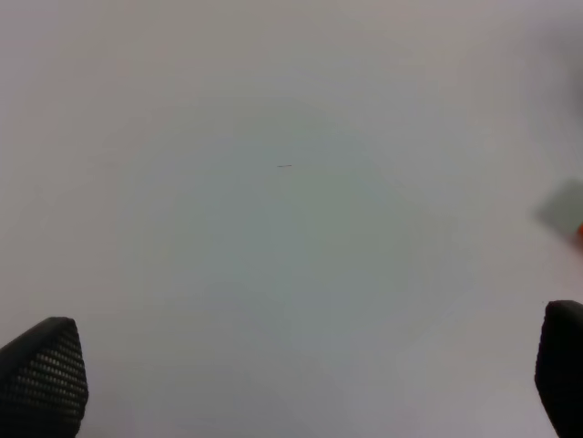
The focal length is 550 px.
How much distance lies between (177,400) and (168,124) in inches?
9.05

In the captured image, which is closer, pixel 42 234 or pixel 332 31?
pixel 42 234

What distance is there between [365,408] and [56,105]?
352 mm

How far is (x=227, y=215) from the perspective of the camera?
426mm

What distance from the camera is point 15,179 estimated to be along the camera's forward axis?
17.24 inches

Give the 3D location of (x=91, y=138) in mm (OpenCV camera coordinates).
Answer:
(-167, -68, 461)

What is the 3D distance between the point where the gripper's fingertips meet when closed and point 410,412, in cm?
26.2

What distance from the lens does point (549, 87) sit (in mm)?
509

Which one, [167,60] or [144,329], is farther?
[167,60]

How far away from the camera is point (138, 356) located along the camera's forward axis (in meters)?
0.368

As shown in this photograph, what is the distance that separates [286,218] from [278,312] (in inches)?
3.04

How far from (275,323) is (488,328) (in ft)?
0.482

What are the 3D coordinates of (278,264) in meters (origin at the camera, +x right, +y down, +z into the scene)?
(-0.012, 0.032, 0.406)

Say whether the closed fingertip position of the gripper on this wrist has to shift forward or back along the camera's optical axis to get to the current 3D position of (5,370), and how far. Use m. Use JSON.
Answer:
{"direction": "back", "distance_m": 0.027}

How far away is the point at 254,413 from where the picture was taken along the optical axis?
0.350 meters

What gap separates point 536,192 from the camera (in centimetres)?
44.8

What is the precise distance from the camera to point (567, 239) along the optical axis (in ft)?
1.395

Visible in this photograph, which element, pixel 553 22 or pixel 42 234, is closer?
pixel 42 234

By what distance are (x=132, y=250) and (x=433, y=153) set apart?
0.830 feet

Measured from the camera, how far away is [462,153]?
1.528 ft

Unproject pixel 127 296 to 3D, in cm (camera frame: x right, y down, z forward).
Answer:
(-11.6, 5.3, 38.9)

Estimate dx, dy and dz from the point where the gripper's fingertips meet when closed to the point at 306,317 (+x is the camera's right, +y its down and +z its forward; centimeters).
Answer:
(0.5, 3.9, 26.5)

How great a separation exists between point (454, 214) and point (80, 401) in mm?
360

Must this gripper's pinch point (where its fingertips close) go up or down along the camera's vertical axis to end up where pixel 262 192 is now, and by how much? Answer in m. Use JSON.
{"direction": "up", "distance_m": 0.050}

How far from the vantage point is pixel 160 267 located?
0.401 m
